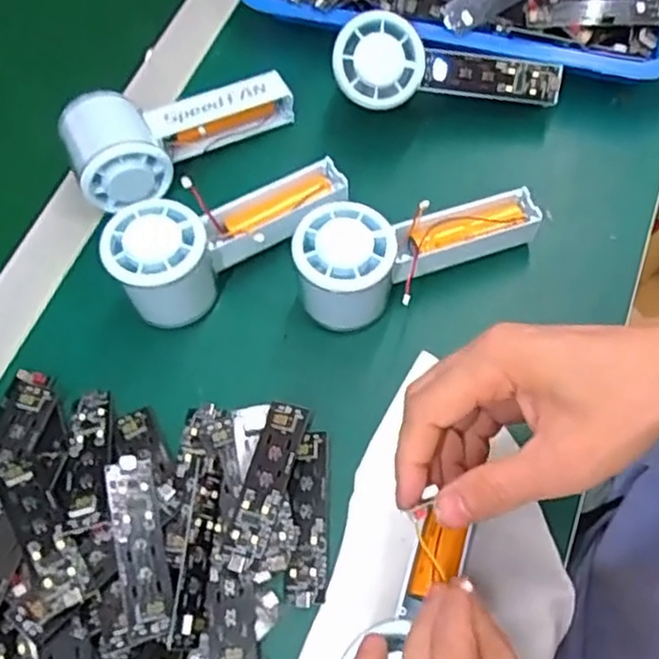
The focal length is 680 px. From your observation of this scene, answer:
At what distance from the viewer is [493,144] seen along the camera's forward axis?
1.562 feet

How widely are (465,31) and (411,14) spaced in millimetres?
39

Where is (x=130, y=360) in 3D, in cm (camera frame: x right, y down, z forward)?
(-12.1, 1.9, 42.5)

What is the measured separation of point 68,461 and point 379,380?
0.18 m

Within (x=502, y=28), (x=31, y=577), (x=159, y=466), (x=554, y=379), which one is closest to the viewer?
(x=554, y=379)

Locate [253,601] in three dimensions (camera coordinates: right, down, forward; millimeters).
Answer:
(-39, 141, 354)

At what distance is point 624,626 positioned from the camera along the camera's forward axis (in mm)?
409

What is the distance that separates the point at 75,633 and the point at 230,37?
41.4 cm

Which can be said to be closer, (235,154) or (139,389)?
(139,389)

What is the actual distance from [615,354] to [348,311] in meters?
0.17

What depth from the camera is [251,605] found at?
353mm

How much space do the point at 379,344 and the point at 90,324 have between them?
7.16 inches

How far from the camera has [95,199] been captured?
447 millimetres

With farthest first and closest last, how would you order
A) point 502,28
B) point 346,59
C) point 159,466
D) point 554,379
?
point 502,28 → point 346,59 → point 159,466 → point 554,379

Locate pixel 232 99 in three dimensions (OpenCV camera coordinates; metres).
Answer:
(-0.065, -0.156, 0.467)

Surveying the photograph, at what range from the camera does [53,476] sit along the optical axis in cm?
37.8

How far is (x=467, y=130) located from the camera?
47.7cm

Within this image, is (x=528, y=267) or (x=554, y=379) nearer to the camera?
(x=554, y=379)

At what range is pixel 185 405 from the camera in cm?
40.8

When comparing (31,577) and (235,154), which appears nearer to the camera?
(31,577)

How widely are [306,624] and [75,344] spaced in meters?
0.22

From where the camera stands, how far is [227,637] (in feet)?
1.13

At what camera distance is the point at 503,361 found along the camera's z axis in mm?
275
